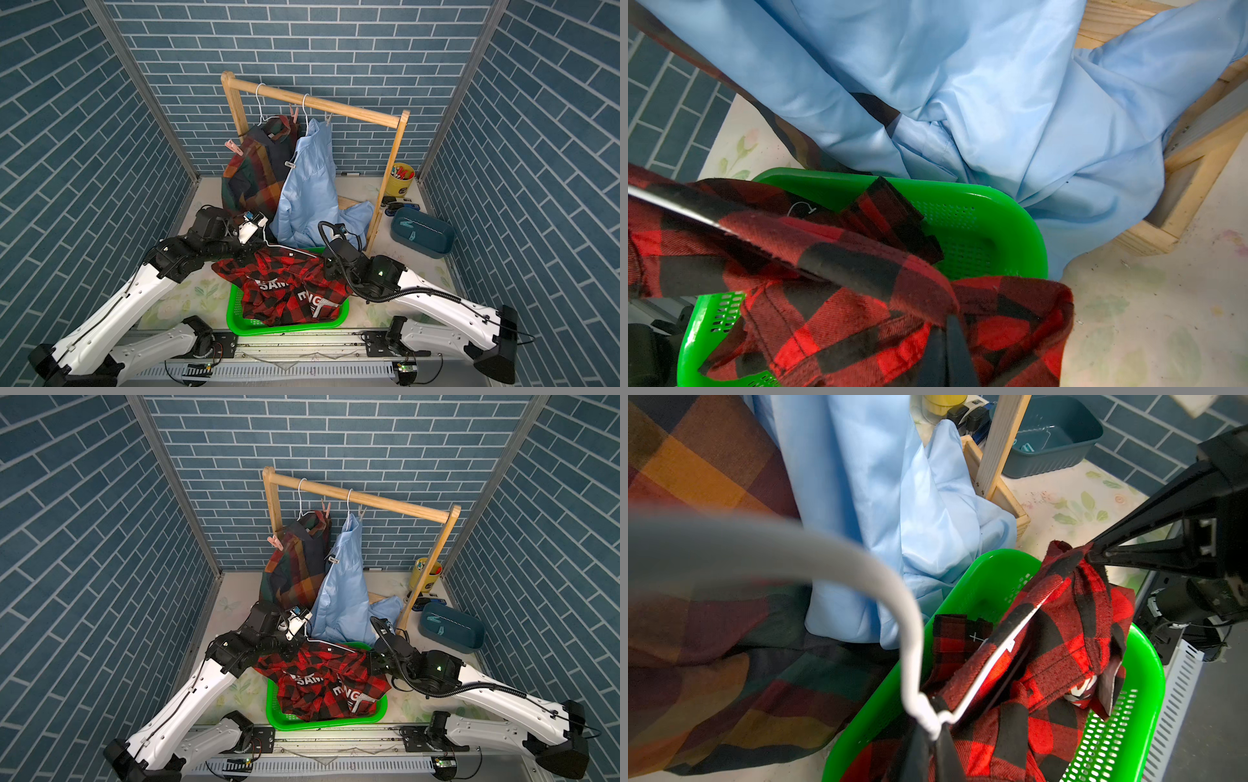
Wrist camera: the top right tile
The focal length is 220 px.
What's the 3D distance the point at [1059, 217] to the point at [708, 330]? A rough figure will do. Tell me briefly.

roughly 39 cm

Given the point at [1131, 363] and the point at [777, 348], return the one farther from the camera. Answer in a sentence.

The point at [1131, 363], it's more distant.

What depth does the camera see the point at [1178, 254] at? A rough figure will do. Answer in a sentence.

Its depth is about 23 cm.

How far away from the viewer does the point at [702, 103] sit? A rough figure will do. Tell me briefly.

Looks like 49 cm.

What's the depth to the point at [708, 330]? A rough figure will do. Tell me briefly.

23 cm, roughly.

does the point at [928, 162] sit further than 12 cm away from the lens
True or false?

true

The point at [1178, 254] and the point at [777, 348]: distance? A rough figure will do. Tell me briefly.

Approximately 37 cm.

